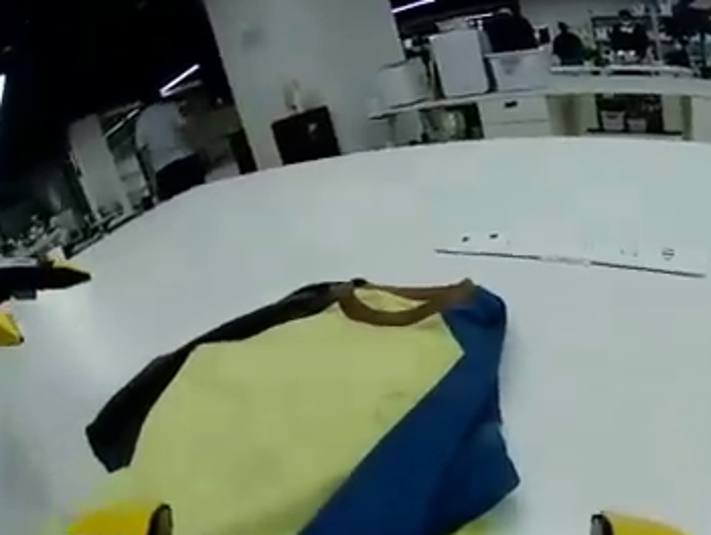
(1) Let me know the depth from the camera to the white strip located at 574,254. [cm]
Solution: 38.8 cm
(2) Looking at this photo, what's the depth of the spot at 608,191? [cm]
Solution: 51.0 cm
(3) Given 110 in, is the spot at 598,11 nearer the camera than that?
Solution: nope
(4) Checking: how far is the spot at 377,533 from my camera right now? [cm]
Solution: 16.9 cm
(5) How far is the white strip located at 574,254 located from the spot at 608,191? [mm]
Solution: 201 mm
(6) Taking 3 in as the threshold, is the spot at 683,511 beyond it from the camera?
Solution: yep
